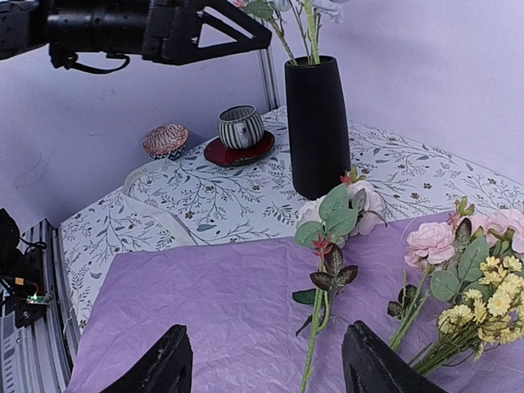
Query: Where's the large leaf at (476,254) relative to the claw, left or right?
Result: right
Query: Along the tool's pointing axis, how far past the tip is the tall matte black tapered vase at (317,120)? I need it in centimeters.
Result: 30.4
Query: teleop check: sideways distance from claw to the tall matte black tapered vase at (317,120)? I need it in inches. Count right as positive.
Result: 2.8
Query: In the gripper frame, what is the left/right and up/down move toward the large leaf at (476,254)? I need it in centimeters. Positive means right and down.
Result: [22.8, 7.1]
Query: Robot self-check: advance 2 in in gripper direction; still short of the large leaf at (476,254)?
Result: Yes.
